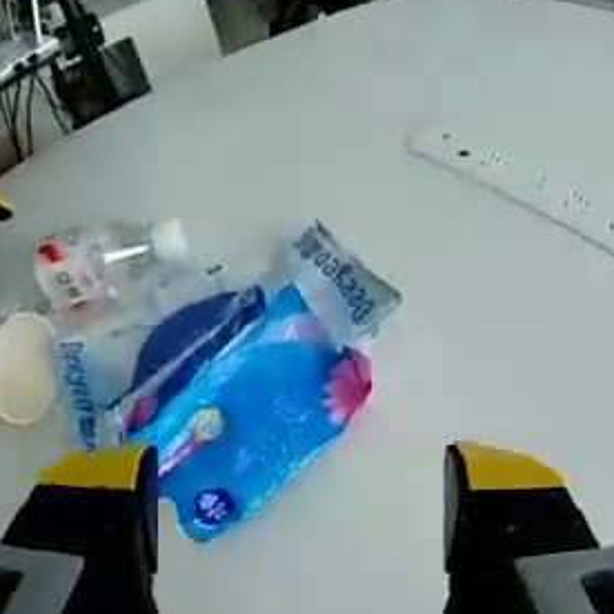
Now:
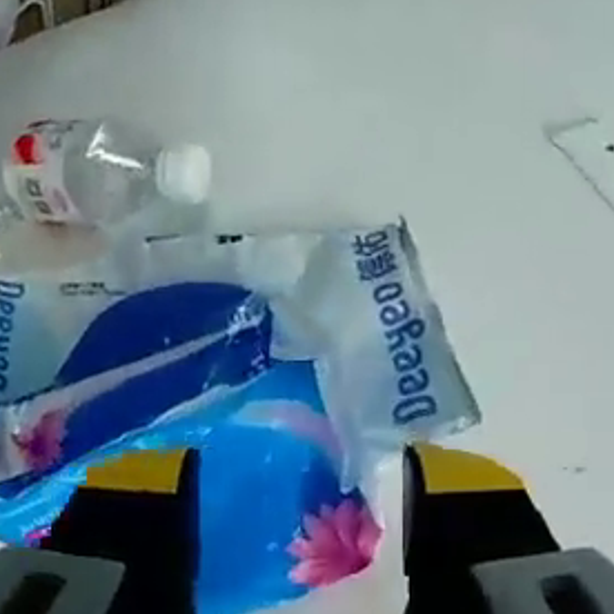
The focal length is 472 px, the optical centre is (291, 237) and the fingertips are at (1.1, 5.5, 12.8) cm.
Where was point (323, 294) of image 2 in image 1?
[285, 274]
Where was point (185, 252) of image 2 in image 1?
[189, 286]
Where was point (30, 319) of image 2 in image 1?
[94, 360]
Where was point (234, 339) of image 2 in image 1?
[242, 313]
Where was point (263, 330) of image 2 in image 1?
[259, 301]
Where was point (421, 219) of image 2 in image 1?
[329, 217]
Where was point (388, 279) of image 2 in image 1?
[319, 252]
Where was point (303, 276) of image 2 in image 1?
[269, 271]
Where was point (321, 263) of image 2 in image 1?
[278, 261]
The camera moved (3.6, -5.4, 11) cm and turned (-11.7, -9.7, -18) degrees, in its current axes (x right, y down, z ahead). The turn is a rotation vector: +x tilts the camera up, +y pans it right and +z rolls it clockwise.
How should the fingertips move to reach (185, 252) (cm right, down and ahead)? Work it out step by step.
In image 1: (189, 286)
Lens distortion: small
Without the rotation = (189, 286) rotated by (11.7, 9.7, 18) degrees = (274, 170)
Shift in x = 274 - 185 = 89 px
Pixels from centre = 274 - 291 = -17 px
Depth = (focal length * move right - pixels from centre * move ahead) / shift = (472 * 3.6 - (-17) * 11) / 89 = (1699.2 - (-187)) / 89 = 1886.2 / 89 = 21.2 cm
Right of the camera = (x - centre x) * depth / focal length = (185 - 291) * 21.2 / 472 = -4.8 cm
Down from the camera = (y - centre y) * depth / focal length = (252 - 237) * 21.2 / 472 = 0.7 cm
Offset = (right, down, depth) - fingertips = (-4.8, 0.7, 21.2) - (1.1, 5.5, 12.8) = (-5.9, -4.8, 8.4) cm
Would closing now pinch that exact spot? no
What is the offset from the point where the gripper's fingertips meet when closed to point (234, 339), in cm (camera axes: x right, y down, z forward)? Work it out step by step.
In image 1: (242, 313)
Lens distortion: small
Without the rotation = (242, 313) rotated by (11.7, 9.7, 18) degrees = (315, 211)
Shift in y = 211 - 339 = -128 px
Pixels from centre = 211 - 237 = -26 px
Depth = (focal length * move down - pixels from centre * move ahead) / shift = (472 * (-5.4) - (-26) * 11) / (-128) = (-2548.8 - (-286)) / (-128) = -2262.8 / (-128) = 17.7 cm
Right of the camera = (x - centre x) * depth / focal length = (234 - 291) * 17.7 / 472 = -2.1 cm
Down from the camera = (y - centre y) * depth / focal length = (339 - 237) * 17.7 / 472 = 3.8 cm
Offset = (right, down, depth) - fingertips = (-2.1, 3.8, 17.7) - (1.1, 5.5, 12.8) = (-3.2, -1.7, 4.9) cm
Would closing now pinch that exact spot? no
